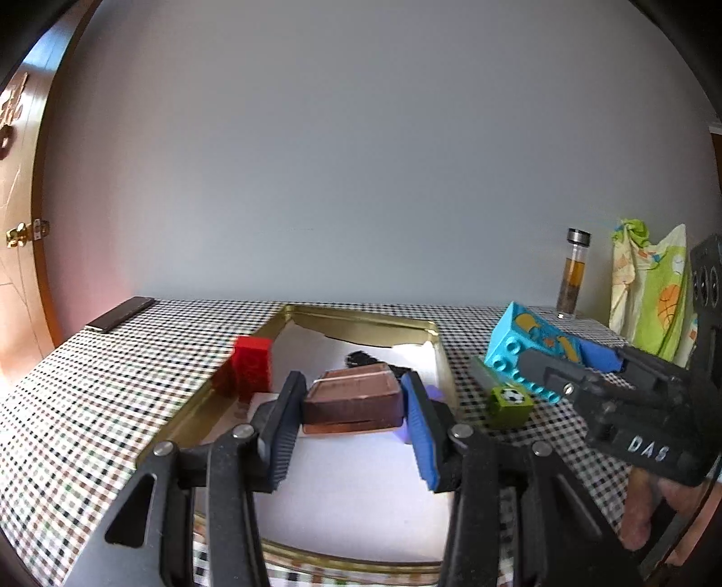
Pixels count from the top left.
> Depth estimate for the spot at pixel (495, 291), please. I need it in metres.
0.551
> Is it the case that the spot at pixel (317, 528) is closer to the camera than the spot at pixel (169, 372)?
Yes
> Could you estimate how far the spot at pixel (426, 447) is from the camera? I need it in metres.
0.073
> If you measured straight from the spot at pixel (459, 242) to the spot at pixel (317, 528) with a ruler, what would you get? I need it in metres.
0.518
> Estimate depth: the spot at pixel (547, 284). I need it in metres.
0.556
